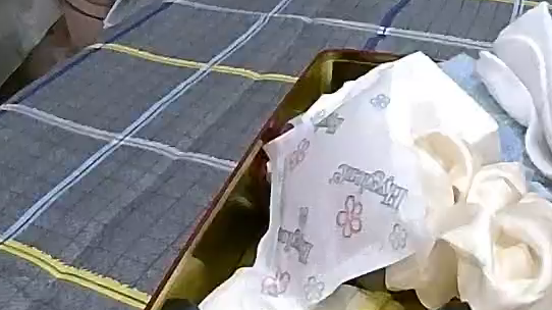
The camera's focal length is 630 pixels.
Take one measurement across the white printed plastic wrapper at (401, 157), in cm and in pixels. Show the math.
Real span ≈ 10.6 cm
Endpoints: (266, 232), (485, 111)
Span in pixels = √((485 - 266)² + (232 - 111)²) = 250 px
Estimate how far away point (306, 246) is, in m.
0.22
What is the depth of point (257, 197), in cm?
27.5
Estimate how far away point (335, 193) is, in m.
0.22
